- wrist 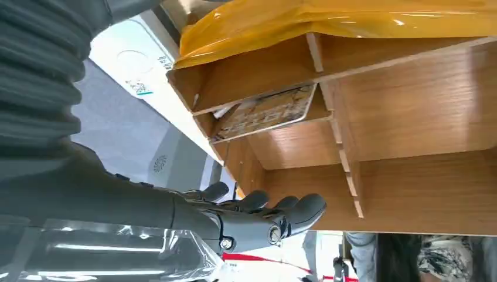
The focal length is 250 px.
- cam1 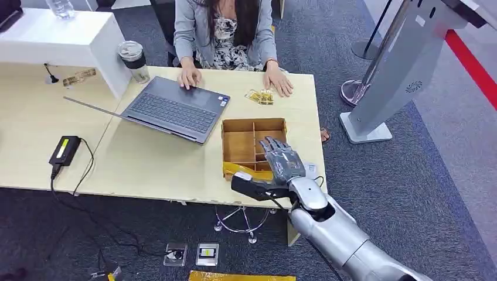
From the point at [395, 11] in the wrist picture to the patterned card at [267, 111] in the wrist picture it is 7 centimetres.
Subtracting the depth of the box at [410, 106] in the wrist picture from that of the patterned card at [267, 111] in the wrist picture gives -4 centimetres.
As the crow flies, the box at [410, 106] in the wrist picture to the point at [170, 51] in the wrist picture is 19 centimetres.
